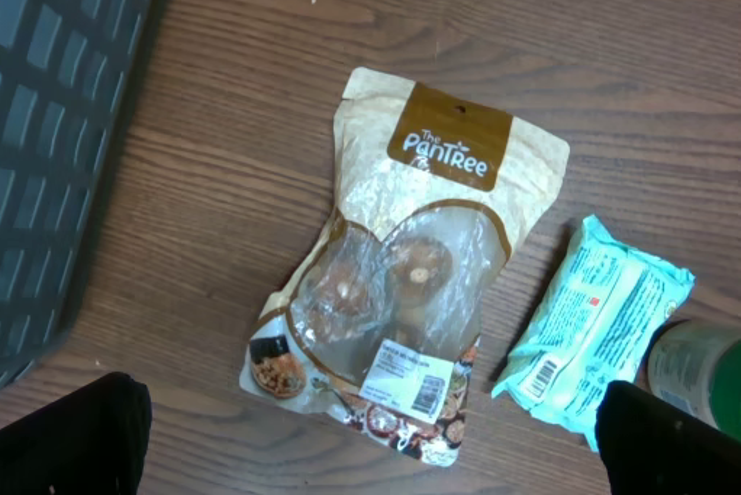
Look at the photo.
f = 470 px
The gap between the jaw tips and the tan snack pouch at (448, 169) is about 0.211 meters.
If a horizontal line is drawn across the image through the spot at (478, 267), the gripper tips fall below it.
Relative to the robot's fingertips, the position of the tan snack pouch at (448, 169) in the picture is higher.
